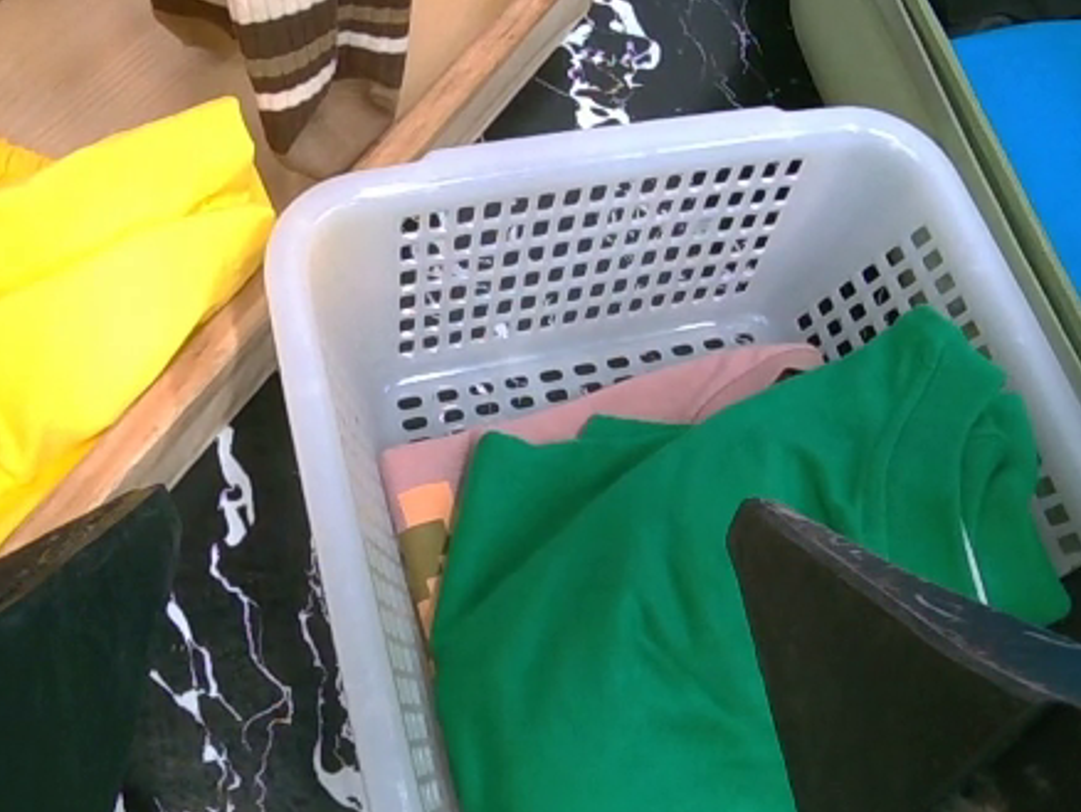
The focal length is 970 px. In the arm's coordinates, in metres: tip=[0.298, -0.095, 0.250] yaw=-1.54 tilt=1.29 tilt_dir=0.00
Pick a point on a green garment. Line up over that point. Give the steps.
Green garment: at (613, 754)
Spot straight below the gripper: (396, 656)
Offset right in the image ~ 0.067 m
Offset up in the image ~ -0.024 m
Image right, in the arm's axes = (cos(yaw), sin(yaw)) = (cos(-1.54), sin(-1.54)) = (0.031, -1.000)
Image up, in the arm's axes = (-sin(yaw), cos(yaw)) = (1.000, 0.031)
Move = offset right * image right + offset up * image up = 0.067 * (0.031, -1.000) + (-0.024) * (1.000, 0.031) = (-0.022, -0.068) m
Target = tip + move = (0.298, -0.095) + (-0.022, -0.068) = (0.276, -0.163) m
Distance to move = sqrt((-0.022)**2 + (-0.068)**2) = 0.071 m
Lined up before moving (within 0.02 m)? 0.071 >= 0.02, so no
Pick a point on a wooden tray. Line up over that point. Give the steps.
Wooden tray: at (1, 13)
Spot straight below the gripper: (396, 656)
Offset right in the image ~ -0.195 m
Offset up in the image ~ 0.301 m
Image right, in the arm's axes = (cos(yaw), sin(yaw)) = (cos(-1.54), sin(-1.54)) = (0.031, -1.000)
Image up, in the arm's axes = (-sin(yaw), cos(yaw)) = (1.000, 0.031)
Move = offset right * image right + offset up * image up = -0.195 * (0.031, -1.000) + 0.301 * (1.000, 0.031) = (0.295, 0.204) m
Target = tip + move = (0.298, -0.095) + (0.295, 0.204) = (0.593, 0.109) m
Distance to move = sqrt(0.295**2 + 0.204**2) = 0.359 m
Lined up before moving (within 0.02 m)? 0.359 >= 0.02, so no
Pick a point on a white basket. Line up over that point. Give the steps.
White basket: at (477, 285)
Spot straight below the gripper: (396, 656)
Offset right in the image ~ 0.029 m
Offset up in the image ~ 0.153 m
Image right, in the arm's axes = (cos(yaw), sin(yaw)) = (cos(-1.54), sin(-1.54)) = (0.031, -1.000)
Image up, in the arm's axes = (-sin(yaw), cos(yaw)) = (1.000, 0.031)
Move = offset right * image right + offset up * image up = 0.029 * (0.031, -1.000) + 0.153 * (1.000, 0.031) = (0.154, -0.024) m
Target = tip + move = (0.298, -0.095) + (0.154, -0.024) = (0.452, -0.119) m
Distance to move = sqrt(0.154**2 + (-0.024)**2) = 0.156 m
Lined up before moving (within 0.02 m)? 0.156 >= 0.02, so no
